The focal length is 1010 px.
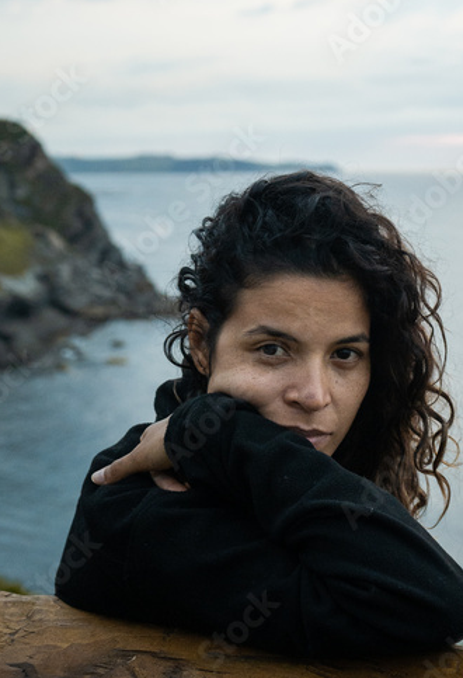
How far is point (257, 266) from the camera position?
311cm

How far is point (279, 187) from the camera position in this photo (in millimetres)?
3355

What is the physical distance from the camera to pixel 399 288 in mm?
3262

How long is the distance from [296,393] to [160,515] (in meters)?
0.54

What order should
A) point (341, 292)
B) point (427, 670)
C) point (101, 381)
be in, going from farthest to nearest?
point (101, 381), point (341, 292), point (427, 670)

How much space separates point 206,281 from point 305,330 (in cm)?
43

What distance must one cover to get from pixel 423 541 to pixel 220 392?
0.78 metres

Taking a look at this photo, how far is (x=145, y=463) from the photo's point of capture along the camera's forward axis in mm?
2871

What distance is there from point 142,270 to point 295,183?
63791 mm

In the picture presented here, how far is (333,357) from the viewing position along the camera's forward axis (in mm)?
3156

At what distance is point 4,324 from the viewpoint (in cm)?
4985

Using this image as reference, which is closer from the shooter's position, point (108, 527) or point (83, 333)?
point (108, 527)

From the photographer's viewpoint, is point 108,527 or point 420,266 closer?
point 108,527

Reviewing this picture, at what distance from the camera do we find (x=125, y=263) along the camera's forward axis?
6646 centimetres

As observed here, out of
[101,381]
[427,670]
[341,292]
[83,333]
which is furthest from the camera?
[83,333]

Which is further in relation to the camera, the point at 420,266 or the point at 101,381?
the point at 101,381

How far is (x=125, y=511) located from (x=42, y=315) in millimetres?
51328

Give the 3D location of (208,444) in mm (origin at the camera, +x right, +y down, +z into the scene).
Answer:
(-57, 268, 2683)

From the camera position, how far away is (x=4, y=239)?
55149 millimetres

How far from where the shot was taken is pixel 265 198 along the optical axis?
3.32m

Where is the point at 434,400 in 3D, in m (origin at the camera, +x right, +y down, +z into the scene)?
(0.73, 0.22, 3.61)

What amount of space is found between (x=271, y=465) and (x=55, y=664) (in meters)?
0.76

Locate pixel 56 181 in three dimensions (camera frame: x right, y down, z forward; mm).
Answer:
(-11194, -10128, 64898)
